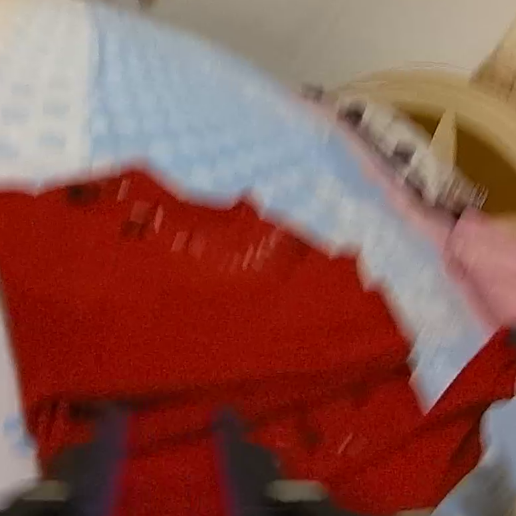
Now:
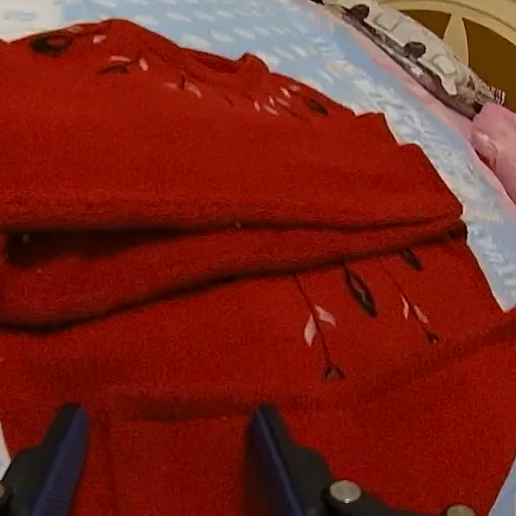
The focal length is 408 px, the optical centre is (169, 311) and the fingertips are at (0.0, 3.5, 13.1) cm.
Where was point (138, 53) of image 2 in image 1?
[153, 207]
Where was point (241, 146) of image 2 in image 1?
[232, 313]
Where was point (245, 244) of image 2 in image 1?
[232, 397]
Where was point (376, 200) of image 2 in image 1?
[333, 353]
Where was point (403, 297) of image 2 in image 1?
[344, 430]
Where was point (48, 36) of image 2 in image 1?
[80, 187]
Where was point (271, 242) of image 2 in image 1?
[251, 393]
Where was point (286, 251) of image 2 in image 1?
[261, 400]
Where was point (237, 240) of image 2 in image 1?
[226, 394]
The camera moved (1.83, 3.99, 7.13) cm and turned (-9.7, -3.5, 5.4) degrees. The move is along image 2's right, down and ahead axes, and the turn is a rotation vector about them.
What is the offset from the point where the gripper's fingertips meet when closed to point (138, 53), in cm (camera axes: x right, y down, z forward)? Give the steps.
Same point in image 1: (153, 207)
Lens distortion: too large to triangulate
Depth ≈ 25.1 cm
Right of the camera ≈ -2.2 cm
Down from the camera ≈ -18.6 cm
Offset = (right, down, depth) - fingertips = (-2.2, -18.6, 25.1) - (0.0, 3.5, 13.1) = (-2.2, -22.1, 12.0) cm
Between the fingers? no
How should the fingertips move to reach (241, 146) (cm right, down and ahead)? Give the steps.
Same point in image 1: (232, 313)
Lens distortion: too large to triangulate
Depth ≈ 21.1 cm
Right of the camera ≈ 4.0 cm
Down from the camera ≈ -9.2 cm
Offset = (right, down, depth) - fingertips = (4.0, -9.2, 21.1) - (0.0, 3.5, 13.1) = (4.0, -12.7, 8.0) cm
Between the fingers? no
